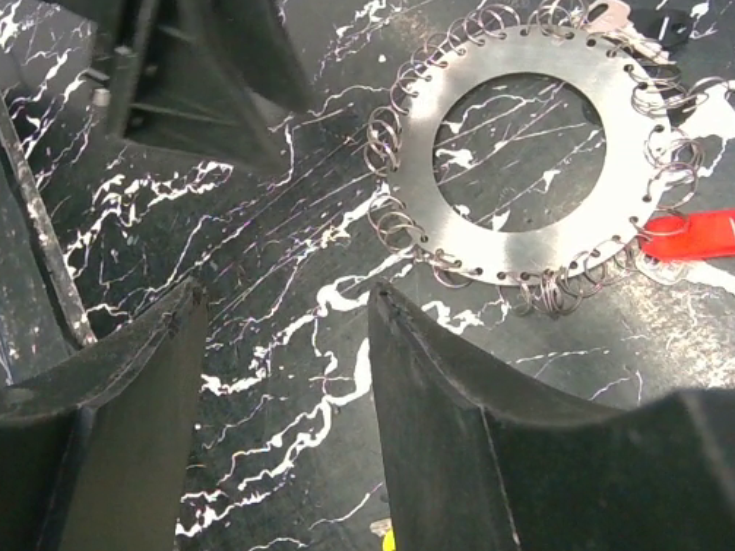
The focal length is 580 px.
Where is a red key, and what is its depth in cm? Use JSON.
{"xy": [718, 233], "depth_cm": 25.5}
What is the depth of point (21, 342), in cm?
47.3
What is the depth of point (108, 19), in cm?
23.0
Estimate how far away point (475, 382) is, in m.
0.081
